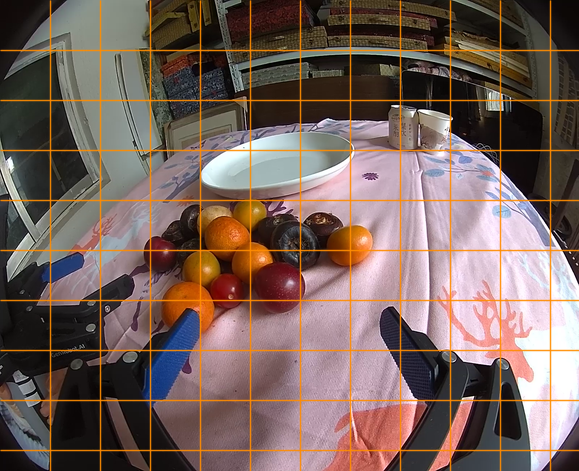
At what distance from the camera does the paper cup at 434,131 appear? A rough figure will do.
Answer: 31cm
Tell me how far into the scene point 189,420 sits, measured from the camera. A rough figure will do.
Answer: 11cm
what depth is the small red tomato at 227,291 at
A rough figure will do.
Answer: 17cm
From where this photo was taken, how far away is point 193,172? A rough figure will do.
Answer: 45cm
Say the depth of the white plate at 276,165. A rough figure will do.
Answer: 38cm
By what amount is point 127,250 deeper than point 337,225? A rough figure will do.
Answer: 6cm
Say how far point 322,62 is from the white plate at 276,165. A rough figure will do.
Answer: 110cm
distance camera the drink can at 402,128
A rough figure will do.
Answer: 35cm
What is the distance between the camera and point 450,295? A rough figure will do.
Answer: 15cm
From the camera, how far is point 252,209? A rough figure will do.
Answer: 24cm
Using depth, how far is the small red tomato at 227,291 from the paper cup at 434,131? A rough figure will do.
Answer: 44cm
